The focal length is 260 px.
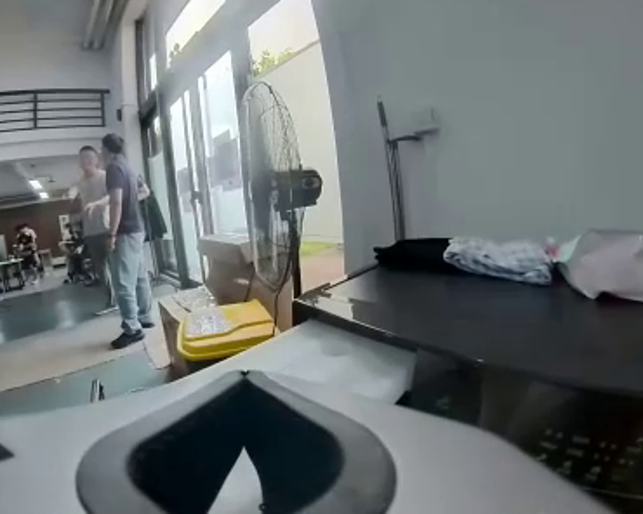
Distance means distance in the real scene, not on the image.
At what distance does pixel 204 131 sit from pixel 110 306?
100.51 inches

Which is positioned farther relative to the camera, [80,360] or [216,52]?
[216,52]

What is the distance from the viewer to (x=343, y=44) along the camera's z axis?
97.2 cm

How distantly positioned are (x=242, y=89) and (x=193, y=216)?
1.563 m

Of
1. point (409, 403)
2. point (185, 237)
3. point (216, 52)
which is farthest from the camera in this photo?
point (185, 237)

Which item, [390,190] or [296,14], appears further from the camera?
[296,14]

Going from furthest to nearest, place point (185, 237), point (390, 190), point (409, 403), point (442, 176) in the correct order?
point (185, 237) > point (390, 190) > point (442, 176) > point (409, 403)

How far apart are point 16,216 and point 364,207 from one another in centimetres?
703.4

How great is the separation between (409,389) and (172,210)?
3788 mm

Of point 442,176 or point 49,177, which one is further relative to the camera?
point 49,177

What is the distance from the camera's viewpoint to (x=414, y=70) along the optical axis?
858mm

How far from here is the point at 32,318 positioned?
205.1 cm

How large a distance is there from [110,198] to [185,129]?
148.1 centimetres

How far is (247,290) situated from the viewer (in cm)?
146.0

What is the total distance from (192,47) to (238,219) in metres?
2.053

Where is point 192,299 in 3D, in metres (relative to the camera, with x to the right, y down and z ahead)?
(-0.815, 0.286, 1.521)

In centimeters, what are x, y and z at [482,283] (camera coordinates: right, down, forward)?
(26.8, 4.5, 43.0)

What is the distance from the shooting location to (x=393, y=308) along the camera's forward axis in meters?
0.370

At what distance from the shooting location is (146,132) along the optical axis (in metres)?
3.666

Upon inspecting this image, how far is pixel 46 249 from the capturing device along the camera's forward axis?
3.813 meters

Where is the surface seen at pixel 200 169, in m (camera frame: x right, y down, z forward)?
(-1.318, -1.000, 2.607)

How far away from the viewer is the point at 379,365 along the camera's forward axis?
30.6 cm

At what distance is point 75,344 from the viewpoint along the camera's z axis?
1.694 meters
